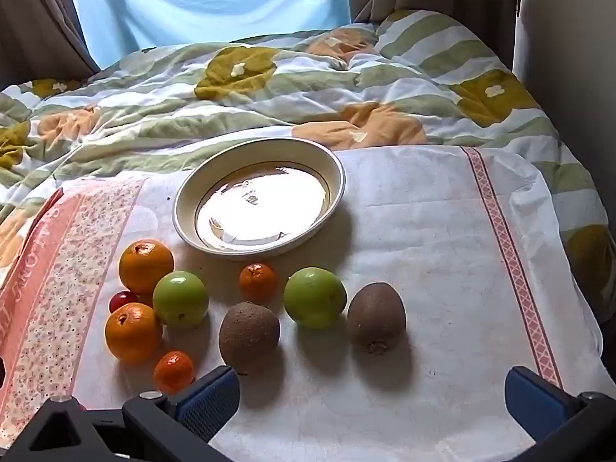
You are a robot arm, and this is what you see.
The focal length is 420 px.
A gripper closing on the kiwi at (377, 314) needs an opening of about 2.0 inches.
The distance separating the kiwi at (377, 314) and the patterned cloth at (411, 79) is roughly 31.3 inches.
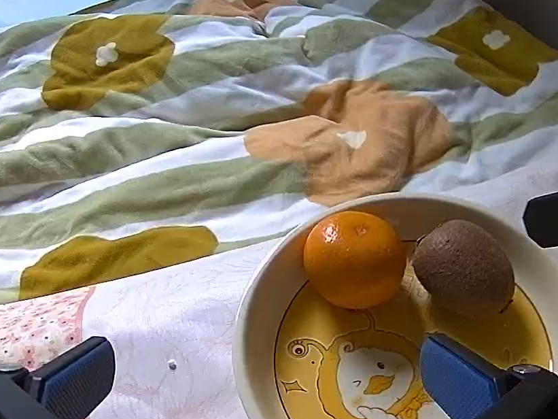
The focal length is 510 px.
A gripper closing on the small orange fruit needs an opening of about 2.3 inches.
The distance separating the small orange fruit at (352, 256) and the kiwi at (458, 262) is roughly 2.3 inches.
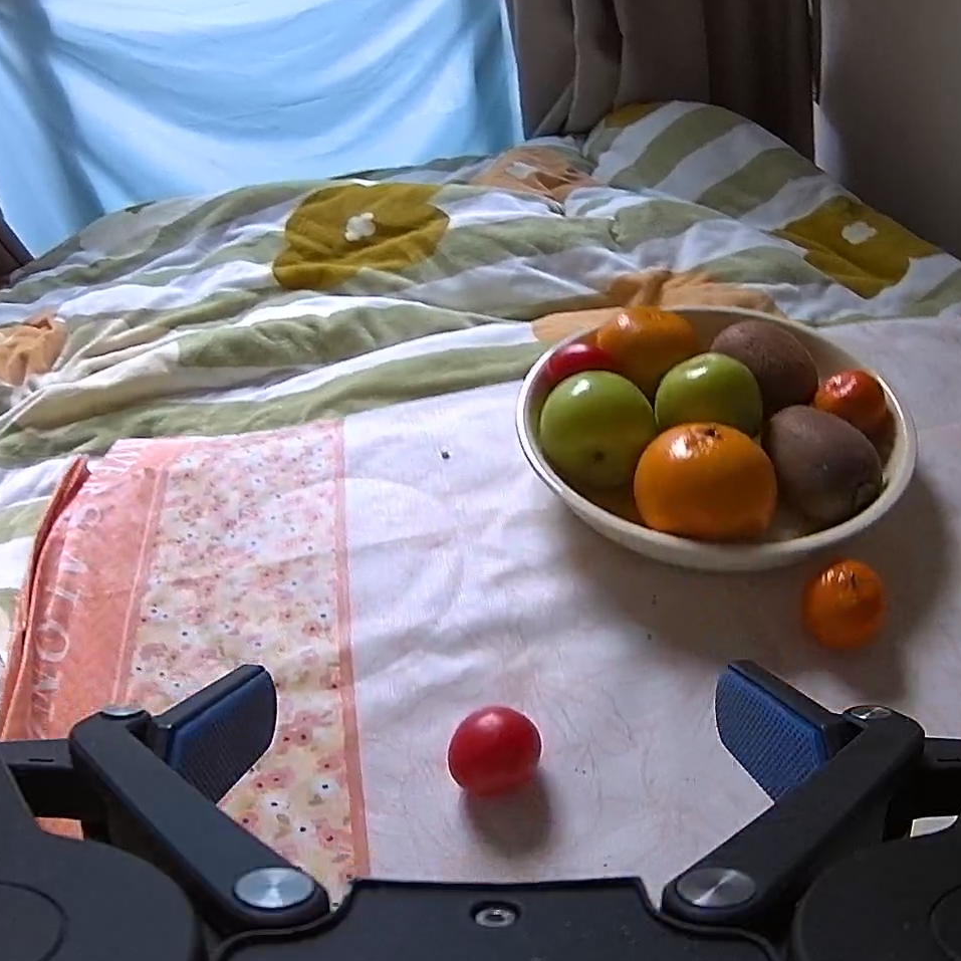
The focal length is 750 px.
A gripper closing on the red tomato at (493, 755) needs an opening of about 1.3 inches.
